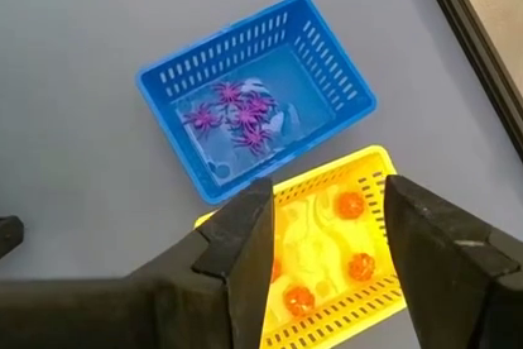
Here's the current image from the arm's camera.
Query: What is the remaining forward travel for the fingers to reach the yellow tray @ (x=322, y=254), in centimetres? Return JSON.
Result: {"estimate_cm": 18.4}
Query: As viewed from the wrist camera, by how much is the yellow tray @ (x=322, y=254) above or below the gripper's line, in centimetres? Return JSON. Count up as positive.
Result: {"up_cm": -15.7}
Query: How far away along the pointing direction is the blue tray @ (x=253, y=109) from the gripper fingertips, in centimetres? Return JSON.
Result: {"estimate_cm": 24.7}
